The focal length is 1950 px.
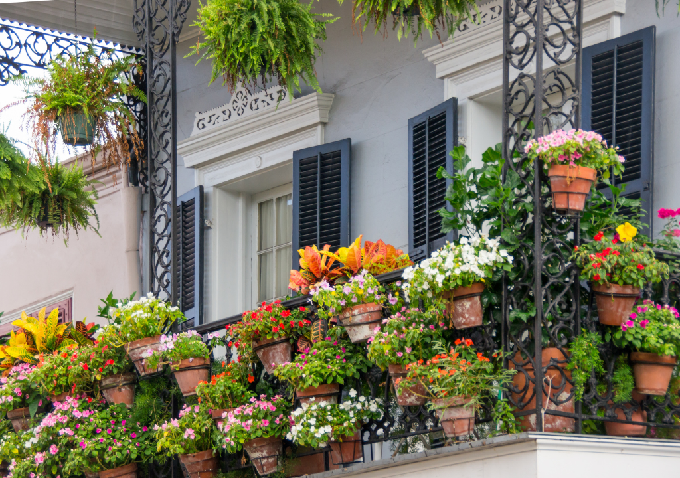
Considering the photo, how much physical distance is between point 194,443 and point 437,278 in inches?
123

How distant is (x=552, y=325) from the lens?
9617 mm

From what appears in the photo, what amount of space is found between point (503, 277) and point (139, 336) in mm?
4201

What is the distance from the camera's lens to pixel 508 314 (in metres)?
9.65

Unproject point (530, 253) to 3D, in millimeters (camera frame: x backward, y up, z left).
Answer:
(-9727, -71, -947)

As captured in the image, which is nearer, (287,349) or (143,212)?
(287,349)

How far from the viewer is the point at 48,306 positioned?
21.5 meters

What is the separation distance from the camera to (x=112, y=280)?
19859 mm

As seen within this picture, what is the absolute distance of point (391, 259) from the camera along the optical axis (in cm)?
1187

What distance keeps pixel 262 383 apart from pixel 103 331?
1727 millimetres

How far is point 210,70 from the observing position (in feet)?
61.0

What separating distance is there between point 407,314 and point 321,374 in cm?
90

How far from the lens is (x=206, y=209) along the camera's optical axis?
18.0m

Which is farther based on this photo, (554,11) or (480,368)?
(554,11)

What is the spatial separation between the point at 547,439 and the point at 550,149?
1.55 m

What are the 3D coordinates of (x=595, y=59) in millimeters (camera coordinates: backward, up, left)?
(-12453, 1144, -1627)

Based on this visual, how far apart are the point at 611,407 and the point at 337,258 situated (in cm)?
245

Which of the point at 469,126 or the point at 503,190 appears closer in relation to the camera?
the point at 503,190

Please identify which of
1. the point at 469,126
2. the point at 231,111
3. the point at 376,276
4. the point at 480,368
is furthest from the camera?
the point at 231,111

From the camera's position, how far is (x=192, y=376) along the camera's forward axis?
1279 cm

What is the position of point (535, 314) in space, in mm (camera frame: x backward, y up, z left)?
(-9398, -362, -940)

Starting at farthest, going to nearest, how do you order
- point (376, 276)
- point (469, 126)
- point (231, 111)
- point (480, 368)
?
1. point (231, 111)
2. point (469, 126)
3. point (376, 276)
4. point (480, 368)

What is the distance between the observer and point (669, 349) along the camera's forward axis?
9.41 m
